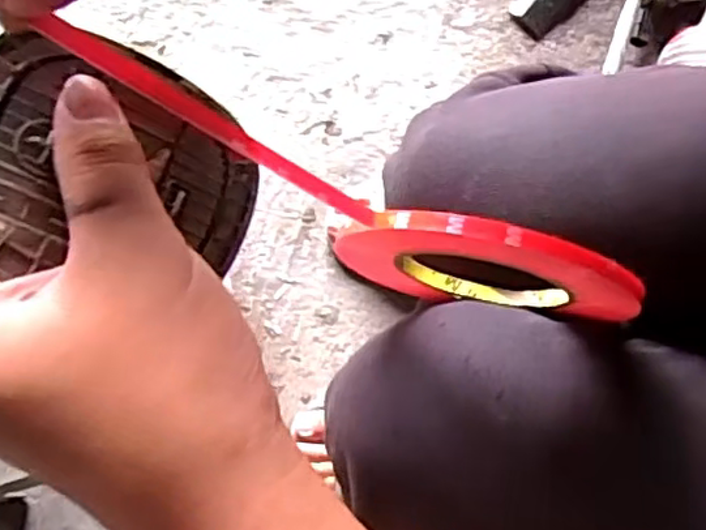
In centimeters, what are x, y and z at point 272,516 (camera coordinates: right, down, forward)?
(-2.0, 6.2, 19.7)

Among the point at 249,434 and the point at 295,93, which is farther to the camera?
the point at 295,93

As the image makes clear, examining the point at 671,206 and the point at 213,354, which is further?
the point at 671,206

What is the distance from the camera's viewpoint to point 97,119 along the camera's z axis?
0.22 metres

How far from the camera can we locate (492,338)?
0.35m

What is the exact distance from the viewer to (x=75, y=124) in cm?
21.4

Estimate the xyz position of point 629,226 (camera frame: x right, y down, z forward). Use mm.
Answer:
(128, -18, 357)

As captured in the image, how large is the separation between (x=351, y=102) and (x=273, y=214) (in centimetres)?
17.7

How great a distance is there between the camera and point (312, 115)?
1.00 m

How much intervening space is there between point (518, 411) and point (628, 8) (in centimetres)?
75.6

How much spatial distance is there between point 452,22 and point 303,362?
477 millimetres

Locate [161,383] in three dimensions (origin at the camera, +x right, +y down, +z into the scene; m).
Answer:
(-0.045, 0.028, 0.187)

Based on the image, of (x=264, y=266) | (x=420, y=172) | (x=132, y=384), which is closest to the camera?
(x=132, y=384)

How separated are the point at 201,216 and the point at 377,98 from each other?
0.78m

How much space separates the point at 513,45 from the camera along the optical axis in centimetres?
99.5

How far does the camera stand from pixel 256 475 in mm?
198

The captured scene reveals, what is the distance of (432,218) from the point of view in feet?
0.94

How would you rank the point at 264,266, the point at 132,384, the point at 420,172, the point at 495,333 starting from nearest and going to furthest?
1. the point at 132,384
2. the point at 495,333
3. the point at 420,172
4. the point at 264,266

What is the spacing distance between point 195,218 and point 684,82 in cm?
25.7

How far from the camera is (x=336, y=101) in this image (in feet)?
3.29

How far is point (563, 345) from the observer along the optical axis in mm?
347

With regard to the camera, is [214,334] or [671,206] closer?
[214,334]

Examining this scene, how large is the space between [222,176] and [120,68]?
4.8cm
